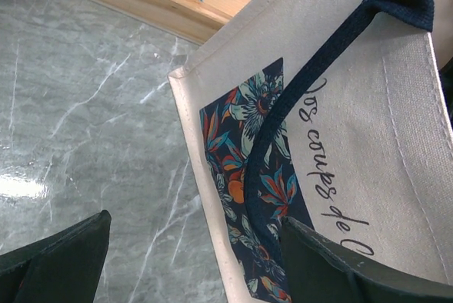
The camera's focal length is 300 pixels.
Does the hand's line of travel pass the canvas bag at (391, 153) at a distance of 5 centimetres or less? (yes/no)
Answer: No.
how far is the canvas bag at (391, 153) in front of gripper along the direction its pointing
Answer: About 38 millimetres.
